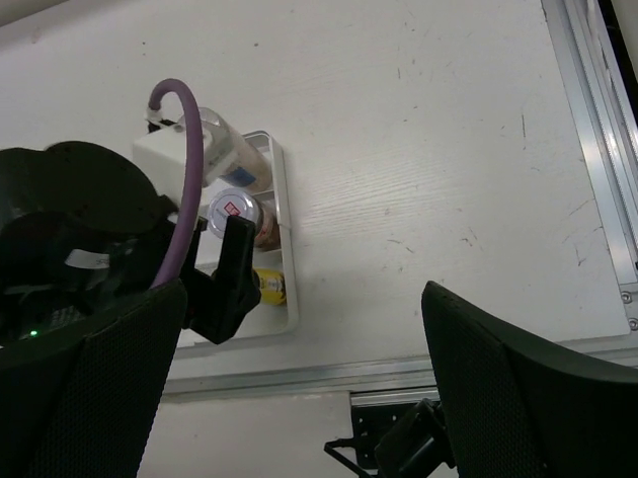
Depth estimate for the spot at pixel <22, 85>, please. Somewhere near 73.8 centimeters.
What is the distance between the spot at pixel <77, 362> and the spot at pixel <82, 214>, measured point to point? Roughly 11.1 centimeters in a straight line.
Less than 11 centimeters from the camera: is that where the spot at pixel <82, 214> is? No
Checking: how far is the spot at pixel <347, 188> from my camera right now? About 52.9 centimeters.
